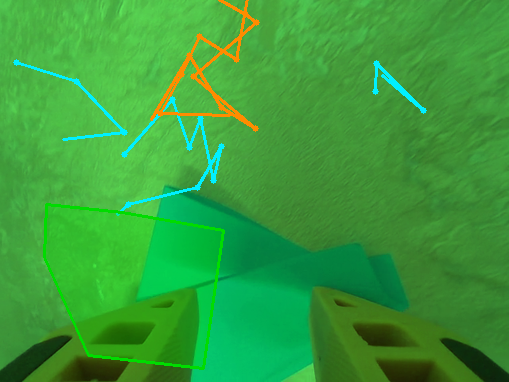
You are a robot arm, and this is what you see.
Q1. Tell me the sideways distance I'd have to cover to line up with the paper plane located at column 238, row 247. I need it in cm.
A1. left: 0.6

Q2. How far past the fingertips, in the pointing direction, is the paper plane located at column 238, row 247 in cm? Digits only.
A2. 1.6

